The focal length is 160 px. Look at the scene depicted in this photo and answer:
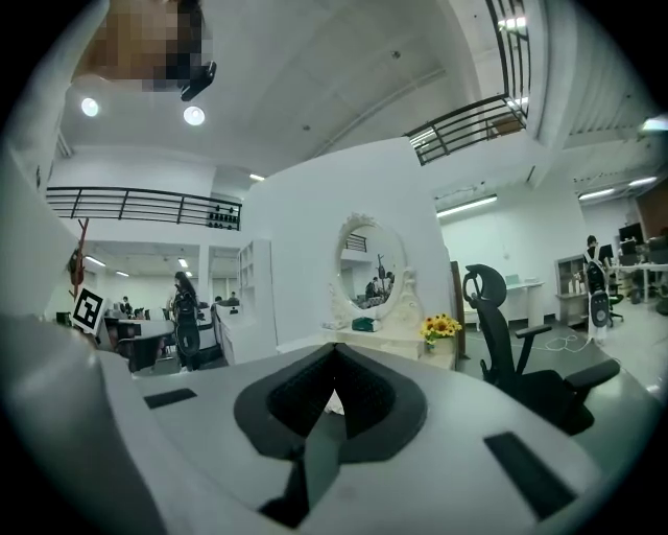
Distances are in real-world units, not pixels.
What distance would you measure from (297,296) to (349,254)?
79.6 cm

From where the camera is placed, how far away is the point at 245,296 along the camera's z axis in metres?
2.220

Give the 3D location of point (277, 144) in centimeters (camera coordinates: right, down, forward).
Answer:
(-177.4, -379.6, 398.5)

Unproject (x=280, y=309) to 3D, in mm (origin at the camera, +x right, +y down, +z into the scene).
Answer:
(-692, 538, 1913)

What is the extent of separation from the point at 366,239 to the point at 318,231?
1.719 feet

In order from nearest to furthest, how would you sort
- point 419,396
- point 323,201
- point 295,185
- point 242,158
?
1. point 419,396
2. point 323,201
3. point 295,185
4. point 242,158

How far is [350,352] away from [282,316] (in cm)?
197.9

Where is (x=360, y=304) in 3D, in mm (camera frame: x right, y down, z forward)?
(179, 254, 1058)

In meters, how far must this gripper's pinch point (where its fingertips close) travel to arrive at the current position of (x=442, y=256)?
0.827

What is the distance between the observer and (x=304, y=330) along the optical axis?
1533mm

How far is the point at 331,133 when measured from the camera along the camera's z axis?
396.7 centimetres

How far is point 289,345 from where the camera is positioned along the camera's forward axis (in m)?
1.002

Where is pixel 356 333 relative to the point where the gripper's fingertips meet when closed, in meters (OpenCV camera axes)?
(0.134, 0.333, 0.767)

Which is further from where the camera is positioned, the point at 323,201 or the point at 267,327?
the point at 267,327

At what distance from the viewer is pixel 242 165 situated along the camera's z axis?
4198 mm

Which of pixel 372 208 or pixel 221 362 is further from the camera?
pixel 221 362

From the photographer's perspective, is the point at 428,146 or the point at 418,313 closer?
the point at 418,313

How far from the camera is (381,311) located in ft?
2.881

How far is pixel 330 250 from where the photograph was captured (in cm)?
127.4

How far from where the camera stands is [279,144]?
13.116 feet

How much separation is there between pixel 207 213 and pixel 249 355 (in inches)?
143.27

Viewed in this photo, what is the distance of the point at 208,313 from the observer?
2.359m

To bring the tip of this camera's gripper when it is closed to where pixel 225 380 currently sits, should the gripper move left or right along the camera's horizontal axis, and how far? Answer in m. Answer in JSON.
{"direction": "left", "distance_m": 0.045}

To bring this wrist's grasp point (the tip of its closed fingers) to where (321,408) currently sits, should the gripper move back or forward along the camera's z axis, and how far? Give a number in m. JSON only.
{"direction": "back", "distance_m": 0.021}

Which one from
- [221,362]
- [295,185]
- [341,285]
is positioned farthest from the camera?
[221,362]

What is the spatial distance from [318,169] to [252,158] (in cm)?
442.8

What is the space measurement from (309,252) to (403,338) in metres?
1.100
